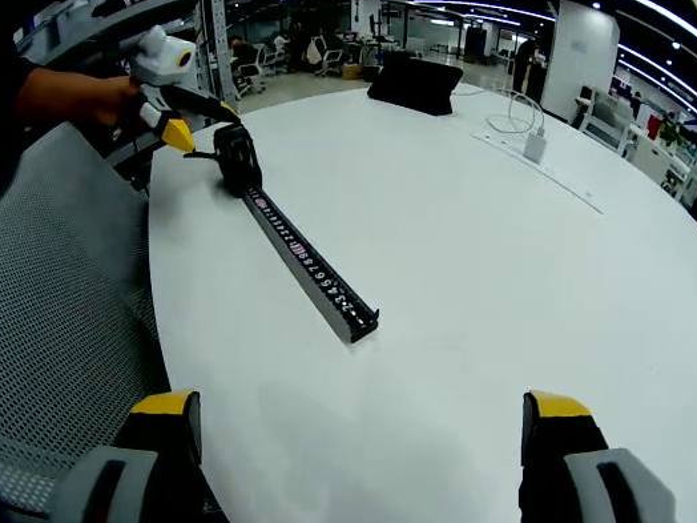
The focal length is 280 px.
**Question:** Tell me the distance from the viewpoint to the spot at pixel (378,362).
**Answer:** 19.4 centimeters

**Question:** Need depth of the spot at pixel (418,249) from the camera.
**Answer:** 27.2 centimeters

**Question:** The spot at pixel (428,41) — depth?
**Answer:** 434.4 centimeters

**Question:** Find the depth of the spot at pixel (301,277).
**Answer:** 24.7 centimeters

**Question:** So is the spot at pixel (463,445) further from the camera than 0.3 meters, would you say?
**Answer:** no

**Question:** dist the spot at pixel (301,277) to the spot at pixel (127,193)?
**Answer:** 32.7 centimeters

